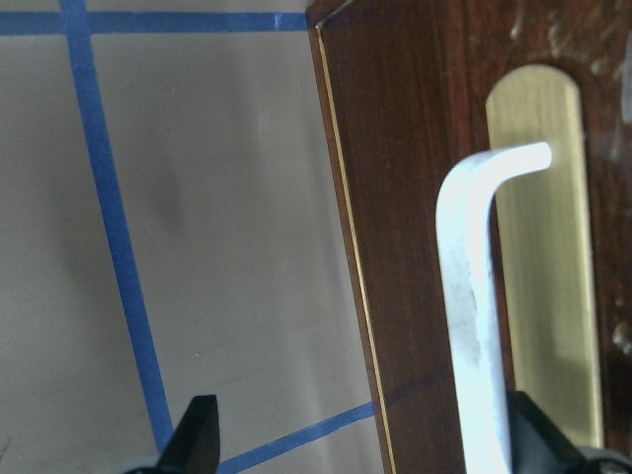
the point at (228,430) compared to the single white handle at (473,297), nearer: the single white handle at (473,297)
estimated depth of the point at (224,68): 242 mm
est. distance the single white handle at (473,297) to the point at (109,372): 186 mm
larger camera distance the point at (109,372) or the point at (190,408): the point at (109,372)
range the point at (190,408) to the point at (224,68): 177 mm
